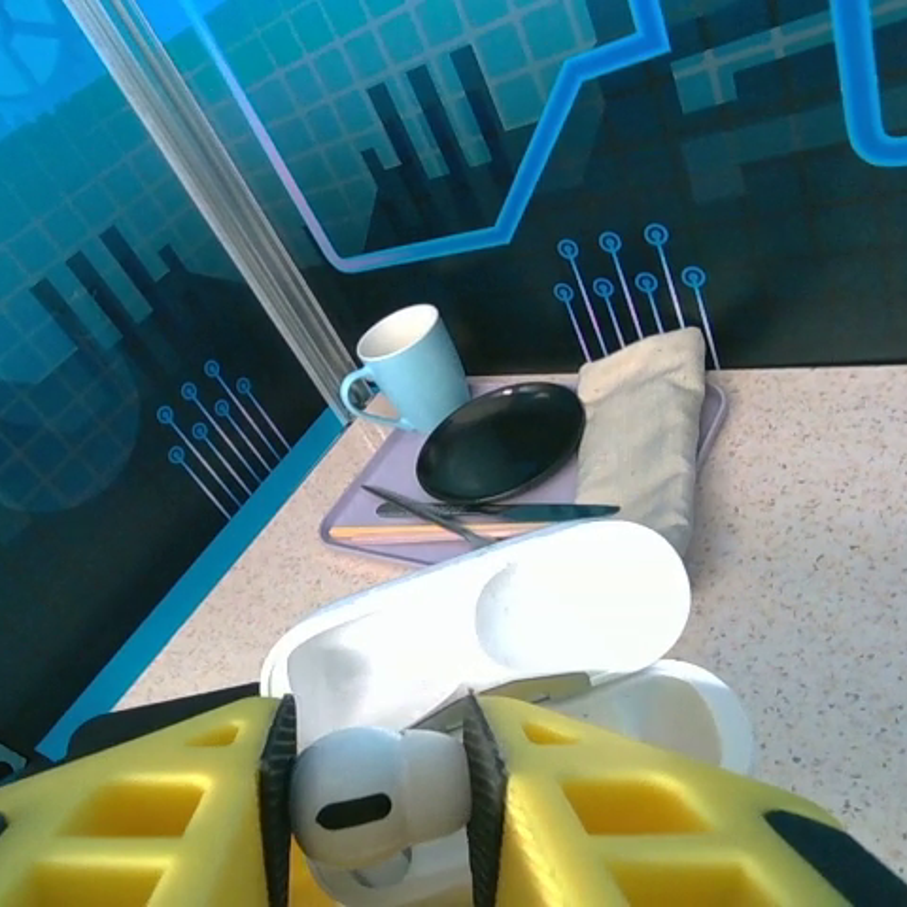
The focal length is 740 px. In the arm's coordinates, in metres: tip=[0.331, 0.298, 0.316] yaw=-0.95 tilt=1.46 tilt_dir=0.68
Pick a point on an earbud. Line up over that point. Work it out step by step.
Earbud: pixel (376, 792)
Where the gripper would land: (380, 735)
Error right in the image ≈ 0.002 m
Error up in the image ≈ -0.011 m
Image right, in the arm's axes = (cos(yaw), sin(yaw)) = (cos(-0.95), sin(-0.95)) = (0.582, -0.813)
Image up, in the arm's axes = (-sin(yaw), cos(yaw)) = (0.813, 0.582)
Move = error right × image right + error up × image up = 0.002 × (0.582, -0.813) + (-0.011) × (0.813, 0.582) = (-0.008, -0.008) m
New position = tip + move = (0.331, 0.298) + (-0.008, -0.008) = (0.323, 0.290) m
Length of the move = √((-0.008)² + (-0.008)²) = 0.011 m
Lined up before moving (within 0.02 m)? 0.011 < 0.02, so yes
